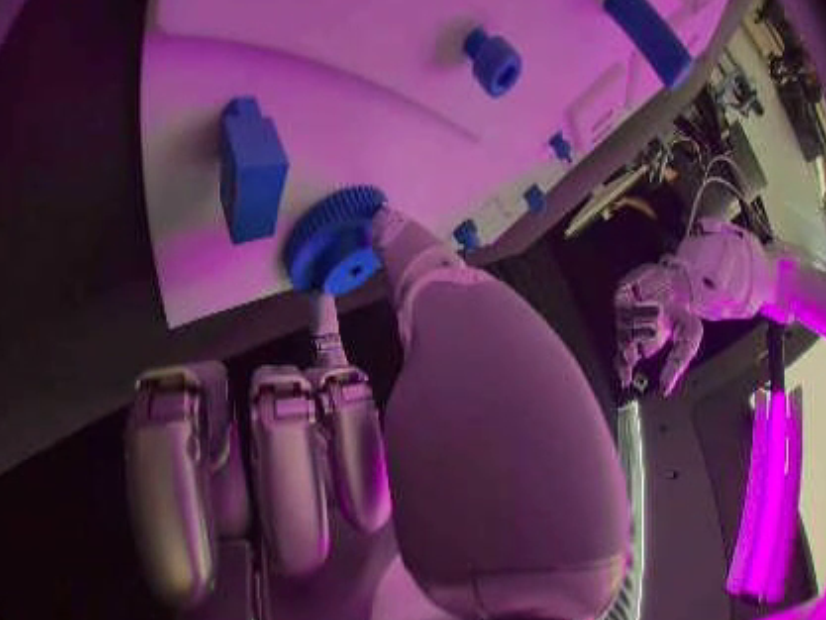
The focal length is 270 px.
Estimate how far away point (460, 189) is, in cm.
17.1
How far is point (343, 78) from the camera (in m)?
0.062
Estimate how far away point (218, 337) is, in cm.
15.7
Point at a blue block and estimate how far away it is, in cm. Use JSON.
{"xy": [254, 161], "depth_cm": 4.6}
